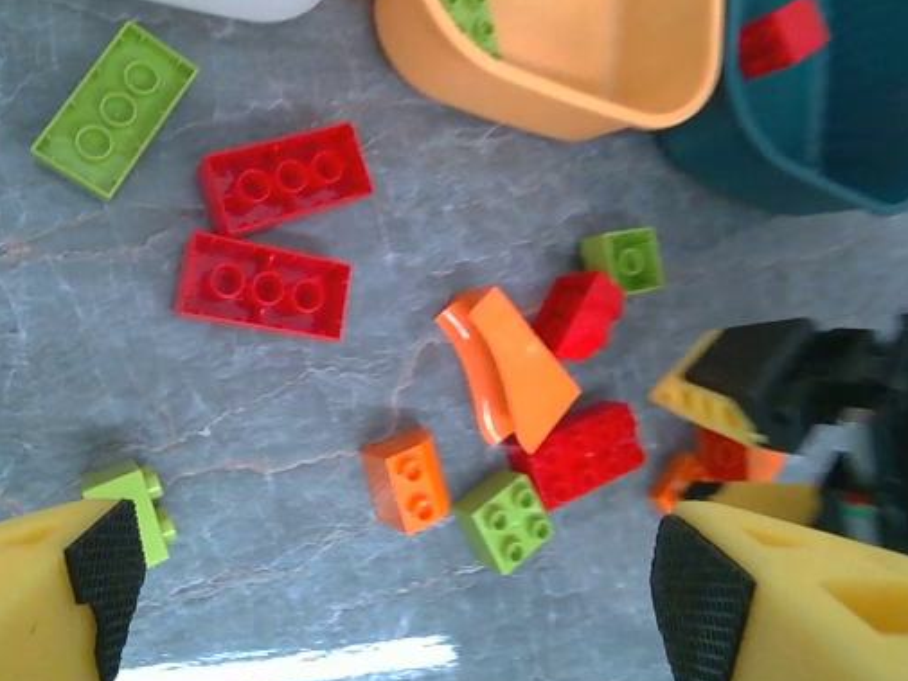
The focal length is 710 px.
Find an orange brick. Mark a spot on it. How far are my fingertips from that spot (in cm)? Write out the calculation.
Where the fingertips would meet: pixel (397, 534), depth: about 9.4 cm
Orange brick: pixel (407, 480), depth: about 27.5 cm
Ahead = object depth - fingertip depth = 27.5 - 9.4 = 18.1 cm
Right of the fingertips: about 0.6 cm
Down from the fingertips: about 4.6 cm
Straight-line distance = sqrt(ahead^2 + right^2 + down^2) = sqrt(18.1^2 + 0.6^2 + 4.6^2) = 18.7 cm
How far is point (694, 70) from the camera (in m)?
0.33
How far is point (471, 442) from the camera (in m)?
0.33
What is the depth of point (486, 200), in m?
0.34
